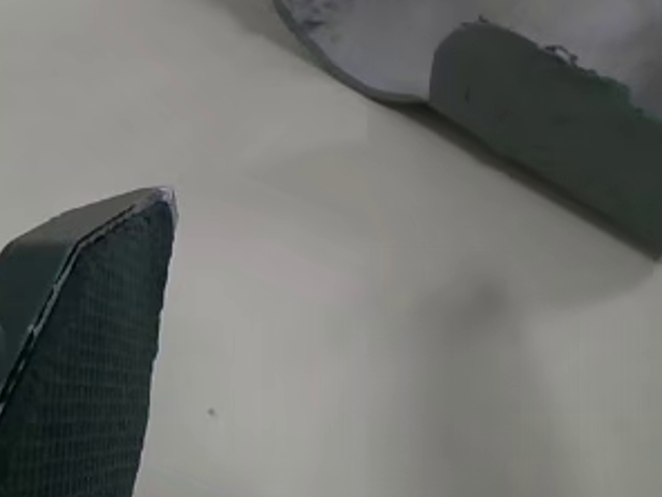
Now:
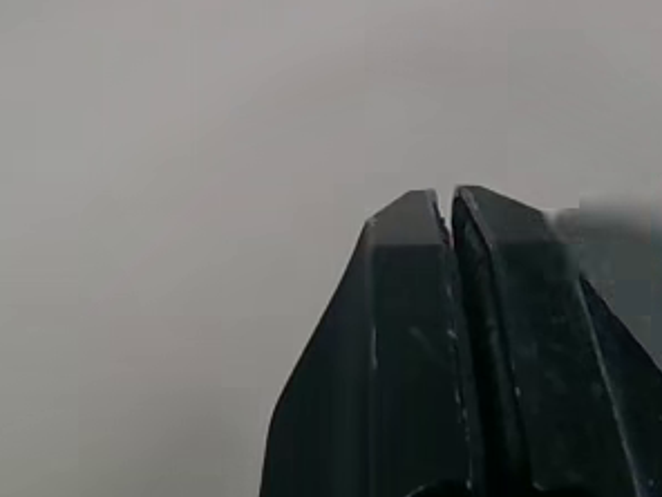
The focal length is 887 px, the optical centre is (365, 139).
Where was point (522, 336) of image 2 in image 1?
on the gripper
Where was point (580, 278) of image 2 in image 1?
on the gripper
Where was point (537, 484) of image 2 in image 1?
on the gripper
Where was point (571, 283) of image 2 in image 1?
on the gripper
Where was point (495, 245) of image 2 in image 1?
on the gripper
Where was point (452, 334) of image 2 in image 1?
on the gripper
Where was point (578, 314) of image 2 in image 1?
on the gripper
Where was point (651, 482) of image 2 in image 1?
on the gripper
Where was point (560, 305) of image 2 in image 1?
on the gripper
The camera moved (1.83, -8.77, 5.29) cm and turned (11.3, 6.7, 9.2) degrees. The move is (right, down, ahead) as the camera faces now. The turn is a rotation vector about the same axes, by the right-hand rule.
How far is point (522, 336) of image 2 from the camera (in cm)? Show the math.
Match in image 1: it moves with the camera, so can't triangulate
Estimated depth ≈ 6.7 cm
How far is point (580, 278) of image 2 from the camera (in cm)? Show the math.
Match in image 1: it moves with the camera, so can't triangulate
Estimated depth ≈ 7.5 cm
